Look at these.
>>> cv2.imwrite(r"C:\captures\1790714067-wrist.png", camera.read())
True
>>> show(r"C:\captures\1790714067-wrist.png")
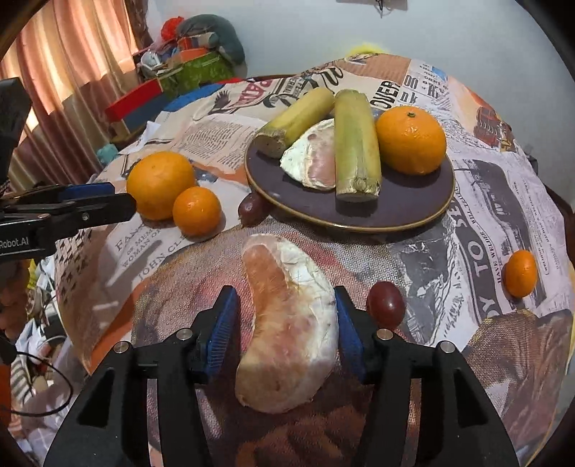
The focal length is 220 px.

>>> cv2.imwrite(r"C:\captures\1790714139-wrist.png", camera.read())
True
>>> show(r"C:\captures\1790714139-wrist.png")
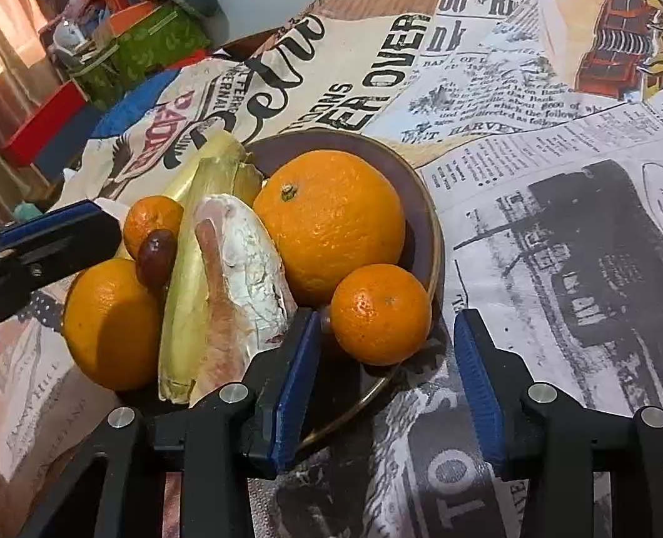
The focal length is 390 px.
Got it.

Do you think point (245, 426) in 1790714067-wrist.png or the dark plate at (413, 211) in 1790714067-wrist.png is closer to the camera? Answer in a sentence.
Point (245, 426) in 1790714067-wrist.png is closest.

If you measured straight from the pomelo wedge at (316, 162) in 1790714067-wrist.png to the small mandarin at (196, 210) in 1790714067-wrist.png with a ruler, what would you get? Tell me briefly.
Somewhere around 10.0 cm.

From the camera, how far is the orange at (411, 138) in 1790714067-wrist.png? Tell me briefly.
About 13.5 cm from the camera.

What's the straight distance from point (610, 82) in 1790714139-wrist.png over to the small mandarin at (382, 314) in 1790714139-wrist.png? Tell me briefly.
~25.0 cm

